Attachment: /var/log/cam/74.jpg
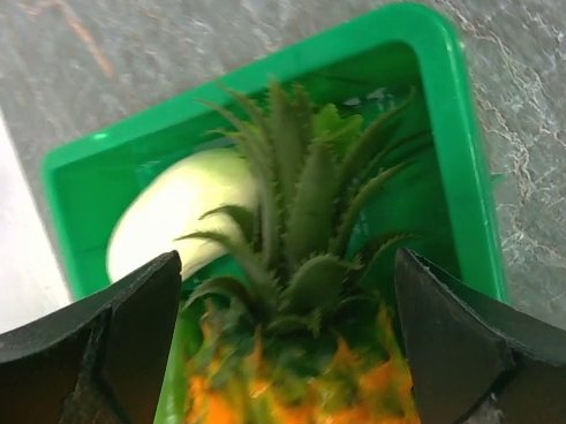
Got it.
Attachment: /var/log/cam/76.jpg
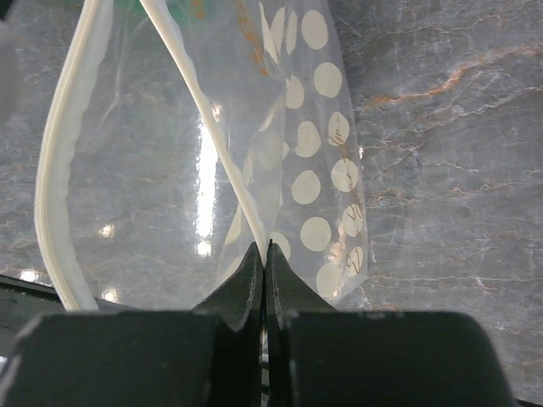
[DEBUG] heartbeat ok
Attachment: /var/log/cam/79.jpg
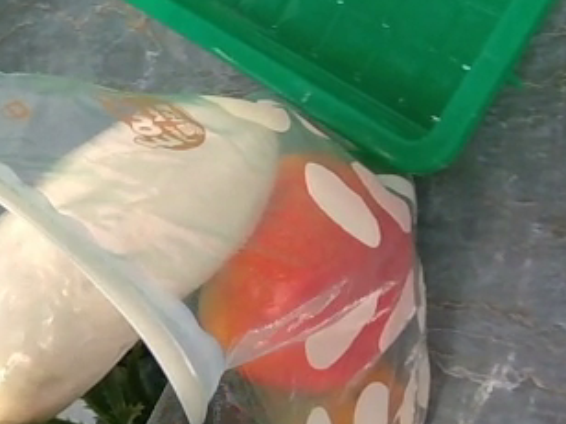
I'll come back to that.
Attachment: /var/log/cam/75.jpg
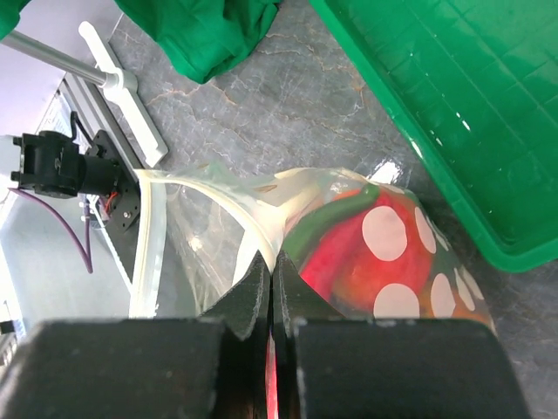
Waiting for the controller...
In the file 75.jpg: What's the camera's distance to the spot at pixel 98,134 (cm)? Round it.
61 centimeters

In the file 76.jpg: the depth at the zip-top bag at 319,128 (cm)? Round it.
30 centimeters

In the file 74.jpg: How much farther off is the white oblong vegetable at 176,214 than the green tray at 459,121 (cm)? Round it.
9 centimeters

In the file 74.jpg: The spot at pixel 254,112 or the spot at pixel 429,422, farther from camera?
The spot at pixel 254,112

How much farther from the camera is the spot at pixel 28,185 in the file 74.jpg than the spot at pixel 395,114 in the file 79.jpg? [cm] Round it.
6 centimeters

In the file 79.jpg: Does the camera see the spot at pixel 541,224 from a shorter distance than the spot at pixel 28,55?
Yes

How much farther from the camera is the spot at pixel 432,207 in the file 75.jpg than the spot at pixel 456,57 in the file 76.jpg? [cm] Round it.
5 centimeters

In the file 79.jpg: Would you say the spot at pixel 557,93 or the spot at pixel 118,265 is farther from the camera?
The spot at pixel 557,93

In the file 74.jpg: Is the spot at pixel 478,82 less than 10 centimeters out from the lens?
No

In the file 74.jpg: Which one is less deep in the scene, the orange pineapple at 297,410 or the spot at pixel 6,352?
The spot at pixel 6,352

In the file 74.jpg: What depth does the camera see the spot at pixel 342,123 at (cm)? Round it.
19 centimeters

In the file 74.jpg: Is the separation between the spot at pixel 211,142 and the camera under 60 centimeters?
Yes

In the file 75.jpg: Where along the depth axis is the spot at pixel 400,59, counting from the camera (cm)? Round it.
34 centimeters

